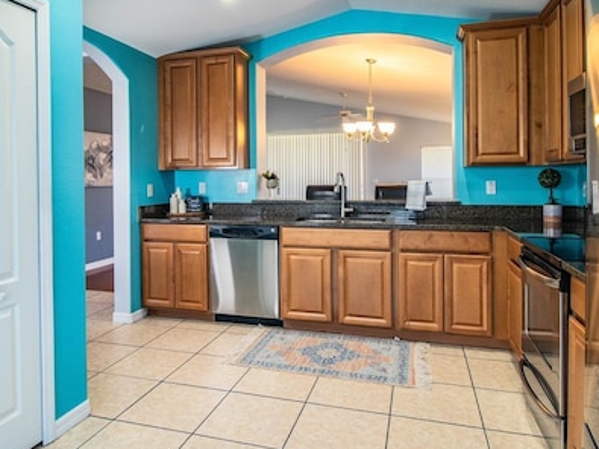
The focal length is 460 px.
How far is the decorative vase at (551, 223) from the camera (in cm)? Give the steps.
Opposite edges: (552, 203), (552, 238)
True span ≈ 23.0 cm
Span in the image = 238 - 203 = 35 px
Depth = focal length * true span / span in the image = 460 * 23.0 / 35 = 302.3 cm
